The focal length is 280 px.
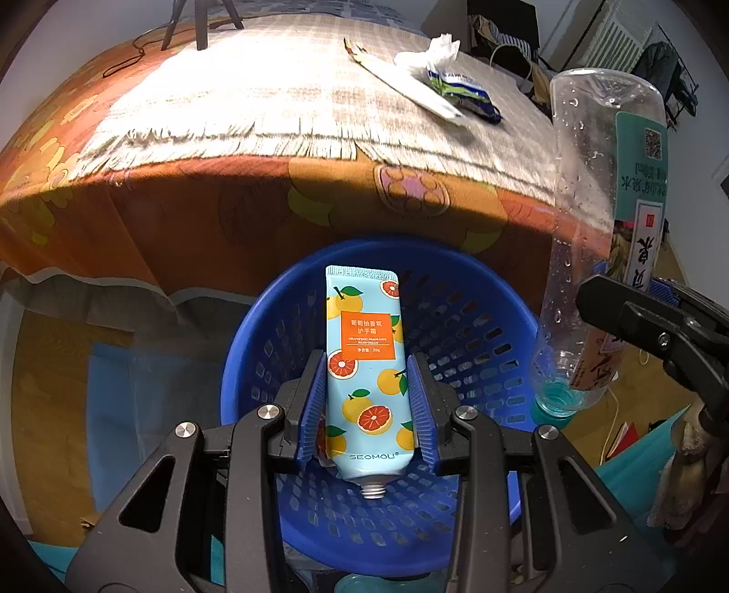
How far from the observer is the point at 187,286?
0.859ft

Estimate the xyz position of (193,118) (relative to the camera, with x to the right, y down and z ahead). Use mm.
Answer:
(-136, -135, 162)

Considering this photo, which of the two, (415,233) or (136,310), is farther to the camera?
(136,310)

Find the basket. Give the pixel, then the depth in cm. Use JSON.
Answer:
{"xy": [479, 329], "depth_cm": 26.5}

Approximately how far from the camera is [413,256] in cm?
22.2

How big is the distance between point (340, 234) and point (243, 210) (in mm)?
73

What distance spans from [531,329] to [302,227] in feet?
0.678

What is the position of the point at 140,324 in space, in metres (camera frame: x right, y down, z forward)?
(-0.383, 0.060, 0.363)

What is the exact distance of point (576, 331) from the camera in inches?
3.70

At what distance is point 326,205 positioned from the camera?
0.588 ft

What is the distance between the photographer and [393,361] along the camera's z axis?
12.1 cm

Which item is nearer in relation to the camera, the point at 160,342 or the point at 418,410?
the point at 418,410

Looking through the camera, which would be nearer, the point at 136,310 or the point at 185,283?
the point at 185,283

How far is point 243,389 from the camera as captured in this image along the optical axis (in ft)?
0.496

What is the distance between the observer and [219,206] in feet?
0.560

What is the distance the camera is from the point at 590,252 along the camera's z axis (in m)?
0.080

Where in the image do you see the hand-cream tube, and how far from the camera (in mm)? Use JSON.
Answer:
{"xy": [367, 365], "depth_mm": 118}

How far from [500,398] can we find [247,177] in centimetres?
29.2

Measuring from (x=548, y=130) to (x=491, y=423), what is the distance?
0.520m
